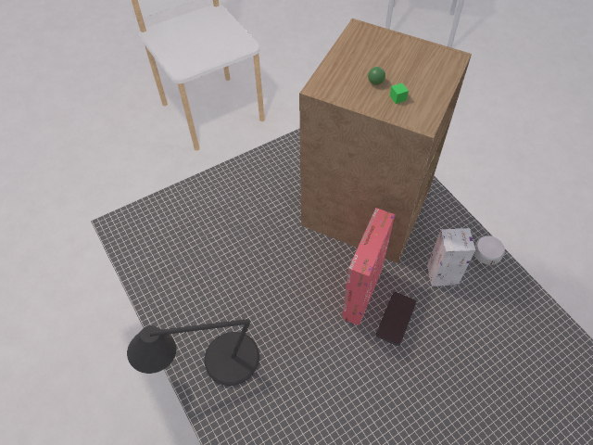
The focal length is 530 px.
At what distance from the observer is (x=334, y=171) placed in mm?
1347

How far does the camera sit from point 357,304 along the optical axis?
134.0cm

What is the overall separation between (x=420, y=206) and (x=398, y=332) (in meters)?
0.433

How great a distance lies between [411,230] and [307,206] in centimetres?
33.7

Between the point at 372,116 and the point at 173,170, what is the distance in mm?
1681

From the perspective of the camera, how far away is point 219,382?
1.344 meters

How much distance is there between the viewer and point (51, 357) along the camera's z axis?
2.116m

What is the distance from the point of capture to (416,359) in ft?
4.523

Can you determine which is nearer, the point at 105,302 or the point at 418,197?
the point at 418,197

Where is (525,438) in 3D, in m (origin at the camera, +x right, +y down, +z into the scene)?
(0.557, 0.524, 1.261)

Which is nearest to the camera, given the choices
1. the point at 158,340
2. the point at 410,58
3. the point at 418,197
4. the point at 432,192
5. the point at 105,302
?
the point at 158,340

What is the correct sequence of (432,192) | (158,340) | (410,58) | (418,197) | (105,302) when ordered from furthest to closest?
(105,302), (432,192), (418,197), (410,58), (158,340)

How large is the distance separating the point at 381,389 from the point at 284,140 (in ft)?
2.931

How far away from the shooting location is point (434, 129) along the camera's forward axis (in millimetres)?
1120

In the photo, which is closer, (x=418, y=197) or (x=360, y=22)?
(x=360, y=22)

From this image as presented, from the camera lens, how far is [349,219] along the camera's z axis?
147.8 centimetres

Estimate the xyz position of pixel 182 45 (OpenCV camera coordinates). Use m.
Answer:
(-0.521, -0.805, 2.457)

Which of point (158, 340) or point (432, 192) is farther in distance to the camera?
point (432, 192)

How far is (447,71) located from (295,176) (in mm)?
654

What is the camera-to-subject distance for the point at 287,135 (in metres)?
1.834

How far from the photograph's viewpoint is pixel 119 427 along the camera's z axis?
1960 mm

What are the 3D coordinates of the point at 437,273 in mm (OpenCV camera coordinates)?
(388, 141, 1437)

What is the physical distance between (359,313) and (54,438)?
50.62 inches
